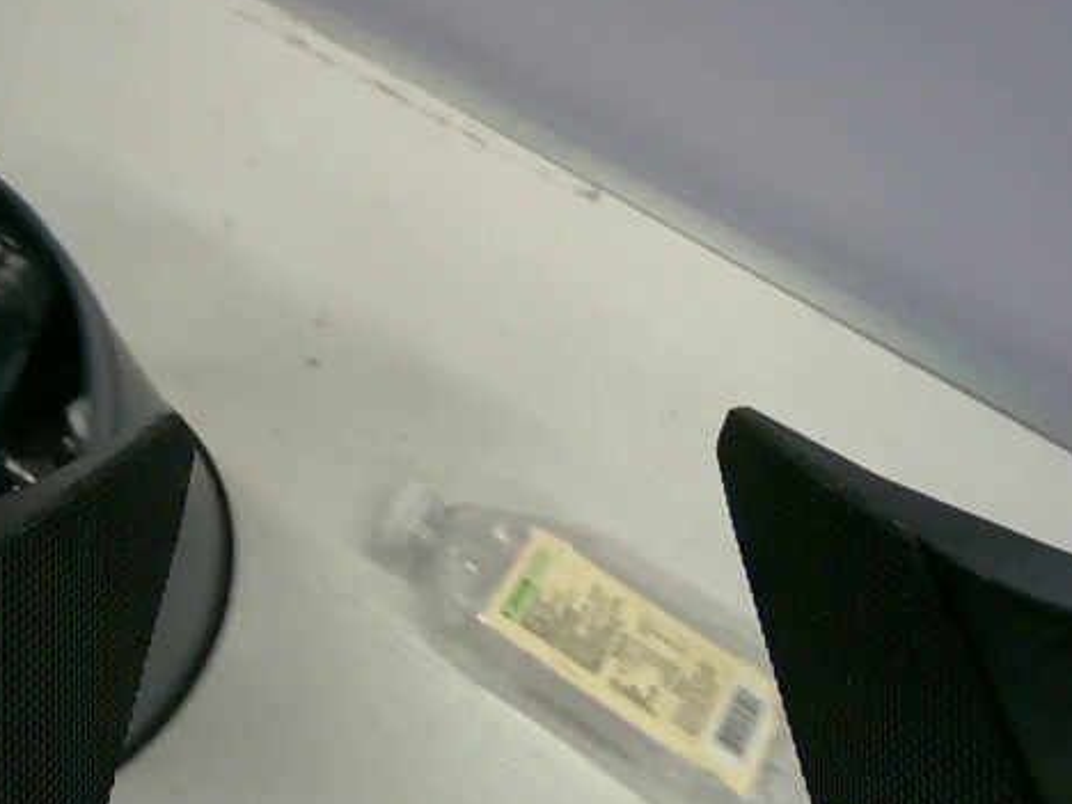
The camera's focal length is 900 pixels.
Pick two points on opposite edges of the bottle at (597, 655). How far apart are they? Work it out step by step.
True size ≈ 10.0 cm
Edge pixels: (549, 724), (656, 573)
Size in pixels = √((656 − 549)² + (724 − 573)²) = 185 px
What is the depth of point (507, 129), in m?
0.62
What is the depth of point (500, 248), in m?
0.58
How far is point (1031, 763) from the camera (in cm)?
6.9
